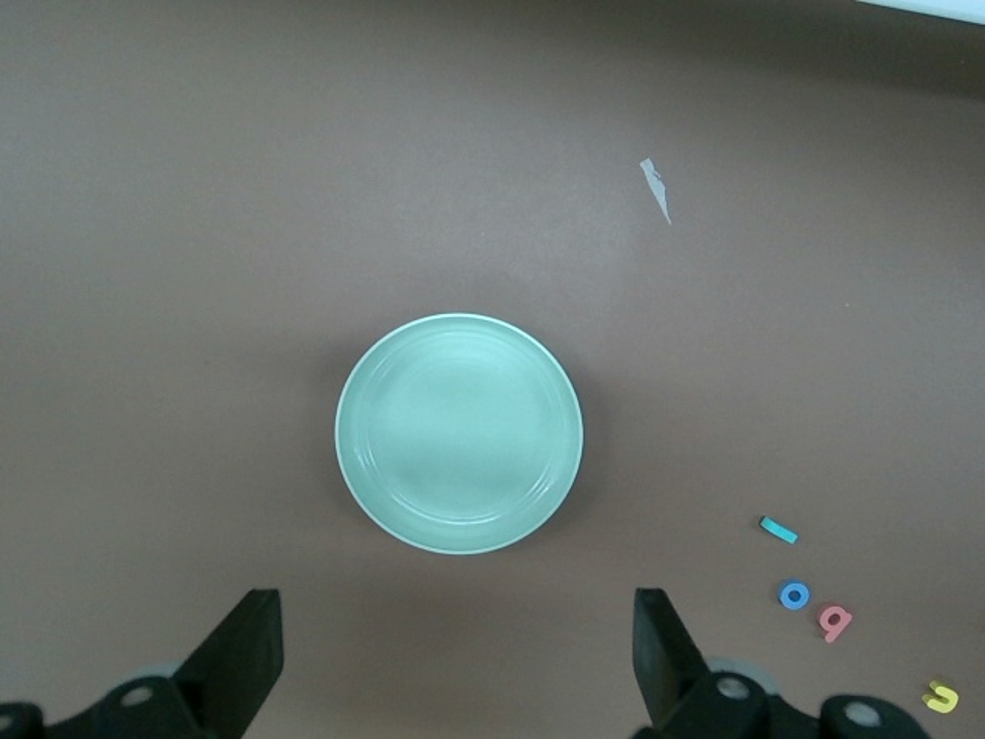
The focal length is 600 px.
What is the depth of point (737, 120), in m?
0.47
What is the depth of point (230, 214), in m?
0.48
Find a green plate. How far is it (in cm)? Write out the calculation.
Location: (459, 416)
Endpoints: (336, 434), (582, 434)
Apparent size = 582 - 336 = 246 px
True size: about 19.8 cm
Distance = focal length * true size / apparent size = 600 * 19.8 / 246 = 48.3 cm
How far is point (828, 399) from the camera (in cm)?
49.8
